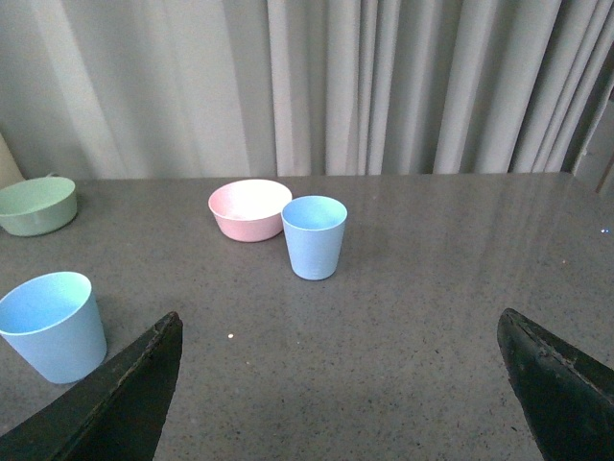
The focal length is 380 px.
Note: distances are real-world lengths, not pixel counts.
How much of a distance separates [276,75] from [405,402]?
502 millimetres

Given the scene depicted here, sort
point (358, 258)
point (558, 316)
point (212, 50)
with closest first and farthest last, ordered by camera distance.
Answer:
point (558, 316) → point (358, 258) → point (212, 50)

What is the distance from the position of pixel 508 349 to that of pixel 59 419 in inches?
3.85

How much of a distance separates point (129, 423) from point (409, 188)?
2.120 ft

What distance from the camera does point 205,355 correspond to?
374 millimetres

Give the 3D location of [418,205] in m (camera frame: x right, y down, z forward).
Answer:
(0.182, -0.049, 0.625)

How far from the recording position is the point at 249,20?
571 mm

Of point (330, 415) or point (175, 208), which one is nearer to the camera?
point (330, 415)

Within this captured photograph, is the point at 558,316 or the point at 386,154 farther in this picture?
the point at 386,154

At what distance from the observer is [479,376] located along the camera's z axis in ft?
1.154

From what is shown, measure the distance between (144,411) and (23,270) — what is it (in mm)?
528

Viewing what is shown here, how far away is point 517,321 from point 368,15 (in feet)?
1.851

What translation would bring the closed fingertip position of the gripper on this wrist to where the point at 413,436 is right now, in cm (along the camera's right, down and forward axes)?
(7.8, 14.0, 20.5)

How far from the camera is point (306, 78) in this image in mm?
624

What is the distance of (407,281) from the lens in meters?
0.464

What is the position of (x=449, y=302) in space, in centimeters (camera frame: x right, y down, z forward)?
(16.2, 7.6, 43.4)

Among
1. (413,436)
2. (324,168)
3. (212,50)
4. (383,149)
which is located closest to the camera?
(413,436)

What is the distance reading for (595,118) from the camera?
65.0cm

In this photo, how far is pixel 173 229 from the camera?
569 millimetres

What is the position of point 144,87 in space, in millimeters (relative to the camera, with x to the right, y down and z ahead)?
(-276, -249, 642)

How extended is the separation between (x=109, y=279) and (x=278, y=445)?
30.3 cm

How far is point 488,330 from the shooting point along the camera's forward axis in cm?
39.7

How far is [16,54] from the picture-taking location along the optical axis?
606mm

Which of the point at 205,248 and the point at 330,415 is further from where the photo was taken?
the point at 205,248

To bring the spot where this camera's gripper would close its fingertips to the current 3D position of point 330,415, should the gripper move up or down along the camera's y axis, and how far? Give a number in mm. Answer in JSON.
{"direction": "down", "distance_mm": 130}

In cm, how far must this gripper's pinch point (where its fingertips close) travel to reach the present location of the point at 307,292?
35.3

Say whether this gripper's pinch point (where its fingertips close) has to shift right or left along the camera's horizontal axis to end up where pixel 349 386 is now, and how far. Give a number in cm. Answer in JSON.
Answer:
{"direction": "right", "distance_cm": 3.0}
